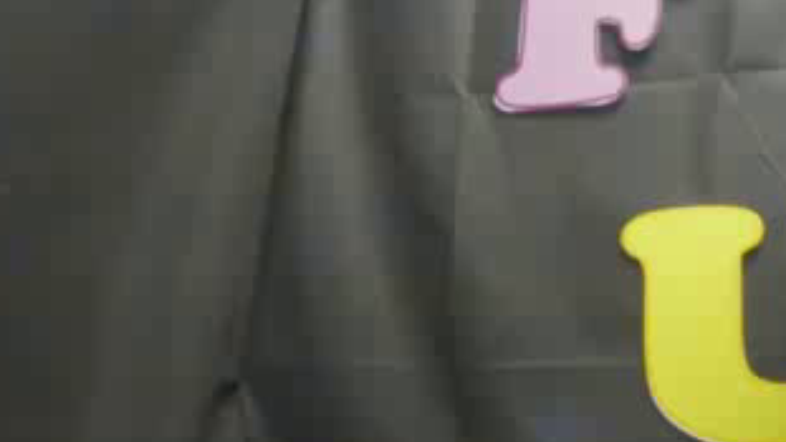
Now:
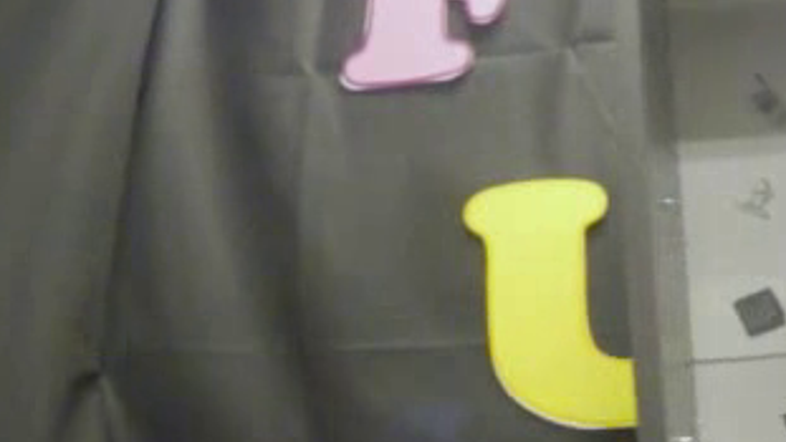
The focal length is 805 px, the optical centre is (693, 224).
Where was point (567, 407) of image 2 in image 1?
[723, 430]
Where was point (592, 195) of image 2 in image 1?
[749, 223]
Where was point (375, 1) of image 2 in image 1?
[527, 23]
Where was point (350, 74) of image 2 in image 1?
[503, 95]
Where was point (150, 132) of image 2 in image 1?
[296, 147]
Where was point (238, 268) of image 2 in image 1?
[390, 285]
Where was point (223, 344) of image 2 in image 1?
[372, 359]
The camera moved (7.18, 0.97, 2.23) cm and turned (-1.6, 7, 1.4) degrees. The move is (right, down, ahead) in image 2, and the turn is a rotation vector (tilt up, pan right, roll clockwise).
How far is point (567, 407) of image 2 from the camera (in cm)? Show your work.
In image 1: (723, 430)
Lens distortion: too large to triangulate
Depth by eye ≈ 86.7 cm
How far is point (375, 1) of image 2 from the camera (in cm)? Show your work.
In image 1: (527, 23)
Lens distortion: too large to triangulate
Depth by eye ≈ 103.3 cm
